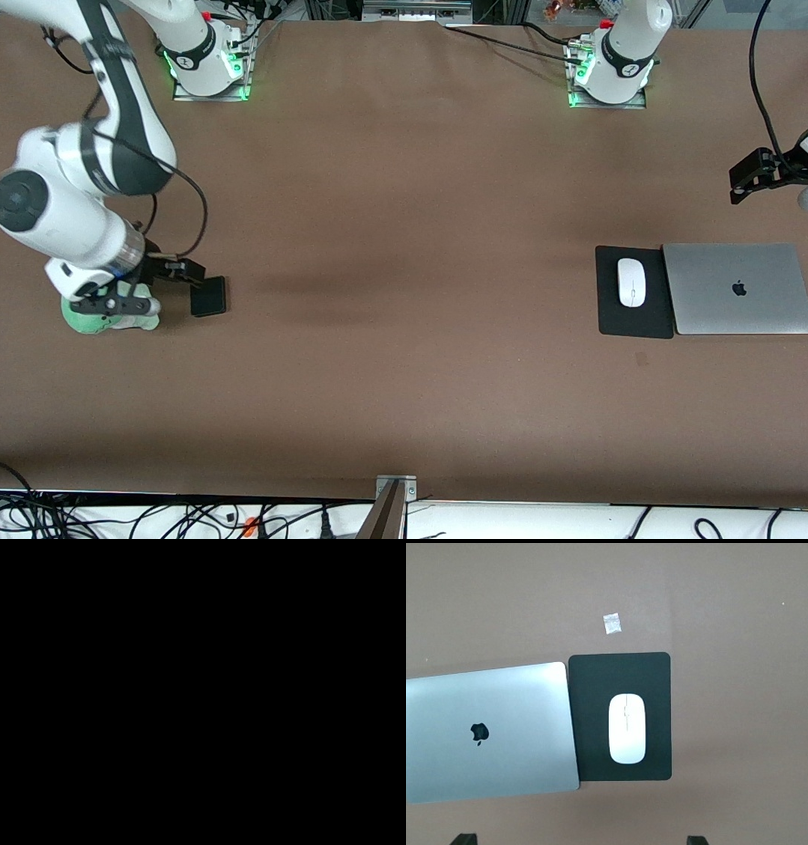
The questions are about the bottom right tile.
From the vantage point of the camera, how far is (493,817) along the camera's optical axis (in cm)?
59.8

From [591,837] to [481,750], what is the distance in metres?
0.234

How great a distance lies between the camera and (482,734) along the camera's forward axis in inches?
22.59

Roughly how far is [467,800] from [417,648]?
10.60 inches

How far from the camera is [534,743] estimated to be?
57.0 centimetres

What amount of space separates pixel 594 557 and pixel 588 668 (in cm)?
17.2

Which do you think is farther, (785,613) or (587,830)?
(587,830)

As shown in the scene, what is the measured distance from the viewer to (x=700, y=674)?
1.846ft

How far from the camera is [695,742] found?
22.46 inches

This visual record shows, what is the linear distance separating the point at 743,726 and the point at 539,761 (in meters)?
0.333

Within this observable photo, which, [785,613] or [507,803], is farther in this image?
[507,803]

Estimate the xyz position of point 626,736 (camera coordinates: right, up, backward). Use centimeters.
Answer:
(3.1, -6.8, -56.1)

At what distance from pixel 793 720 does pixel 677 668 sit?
200 millimetres

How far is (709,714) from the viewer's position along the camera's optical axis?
1.857 feet

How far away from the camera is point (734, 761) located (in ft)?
1.865

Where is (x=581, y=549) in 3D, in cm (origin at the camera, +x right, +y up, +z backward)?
(-3.9, 22.4, -56.0)

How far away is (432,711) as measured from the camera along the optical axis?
577 mm

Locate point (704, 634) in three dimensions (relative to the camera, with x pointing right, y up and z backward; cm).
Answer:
(15.2, 9.2, -55.8)

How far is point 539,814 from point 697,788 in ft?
0.882

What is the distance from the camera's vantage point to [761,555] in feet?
1.786
